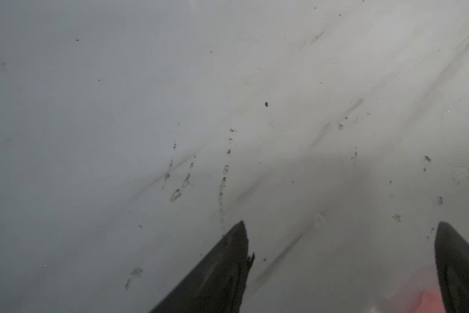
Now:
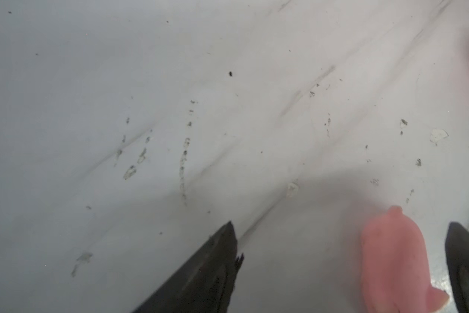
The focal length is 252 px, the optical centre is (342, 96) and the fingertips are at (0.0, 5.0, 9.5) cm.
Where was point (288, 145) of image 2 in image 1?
[316, 177]
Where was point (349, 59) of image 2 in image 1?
[376, 93]
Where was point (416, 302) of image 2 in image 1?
out of view
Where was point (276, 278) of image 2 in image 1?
[302, 305]
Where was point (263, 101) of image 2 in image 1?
[295, 132]
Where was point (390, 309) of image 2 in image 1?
out of view
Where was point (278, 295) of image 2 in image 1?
out of view
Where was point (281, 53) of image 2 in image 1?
[313, 85]
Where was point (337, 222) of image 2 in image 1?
[359, 254]
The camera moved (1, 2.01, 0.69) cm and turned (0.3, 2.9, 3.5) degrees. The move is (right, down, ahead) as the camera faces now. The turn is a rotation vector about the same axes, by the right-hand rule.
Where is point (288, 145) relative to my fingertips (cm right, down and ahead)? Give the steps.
Same point in image 1: (316, 177)
Lens distortion: small, but non-square pixels can throw off triangulation
Depth by eye: about 13.6 cm
Right of the camera = (x - centre x) * depth / focal length = (288 - 342) * 13.6 / 252 = -2.9 cm
Down from the camera = (y - centre y) * depth / focal length = (145 - 96) * 13.6 / 252 = 2.6 cm
From the fingertips = (right, down, depth) - fingertips = (-2.9, 2.6, 13.6) - (0.0, 5.0, 9.5) = (-2.9, -2.4, 4.1) cm
Between the fingers? no
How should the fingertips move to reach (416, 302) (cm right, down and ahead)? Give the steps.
Same point in image 1: out of view, so can't triangulate
Depth by eye: about 9.7 cm
Right of the camera: about 2.9 cm
Down from the camera: about 7.5 cm
From the fingertips = (right, down, depth) - fingertips = (2.9, 7.5, 9.7) - (0.0, 5.0, 9.5) = (2.9, 2.5, 0.2) cm
Between the fingers? no
